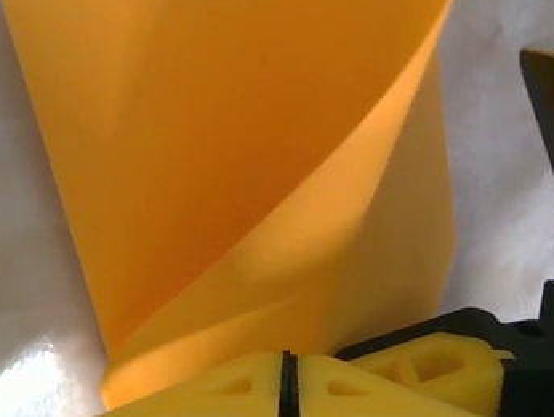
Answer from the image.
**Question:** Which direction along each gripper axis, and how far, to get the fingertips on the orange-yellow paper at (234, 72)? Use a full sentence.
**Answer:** To bring the fingertips to the orange-yellow paper at (234, 72), the gripper must move 1.0 cm to the left, 3.6 cm up and 3.6 cm forward.

